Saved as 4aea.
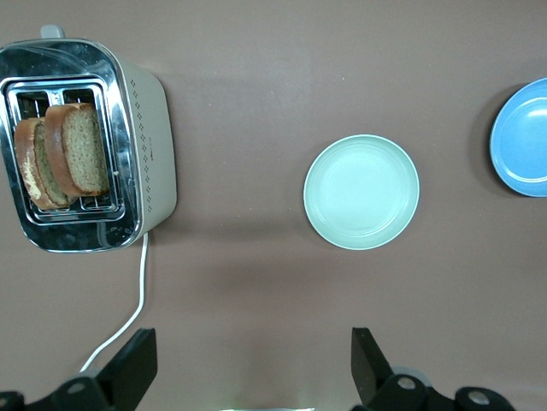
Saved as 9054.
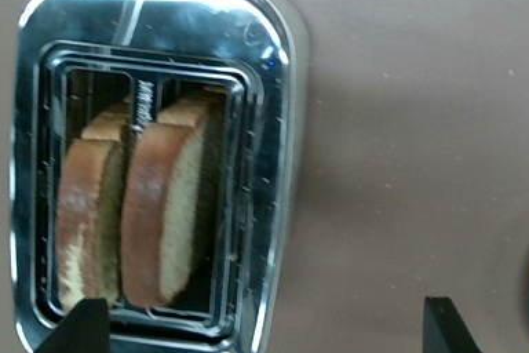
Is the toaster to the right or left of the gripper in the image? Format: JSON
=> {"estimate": "left"}
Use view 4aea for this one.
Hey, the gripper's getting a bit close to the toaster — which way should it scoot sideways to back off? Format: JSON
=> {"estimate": "right"}
